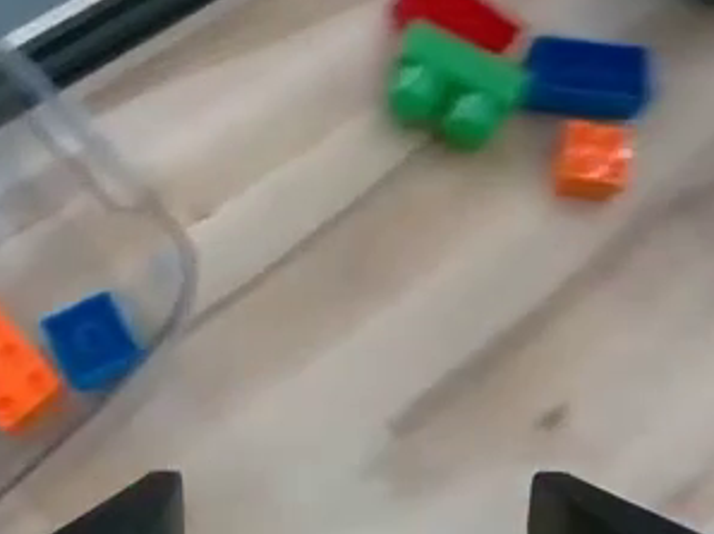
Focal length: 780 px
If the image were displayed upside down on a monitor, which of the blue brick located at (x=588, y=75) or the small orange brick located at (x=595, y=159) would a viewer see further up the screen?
The small orange brick
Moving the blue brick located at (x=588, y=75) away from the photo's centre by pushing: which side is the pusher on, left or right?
Left
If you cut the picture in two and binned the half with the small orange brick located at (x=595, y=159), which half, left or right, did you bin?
Right
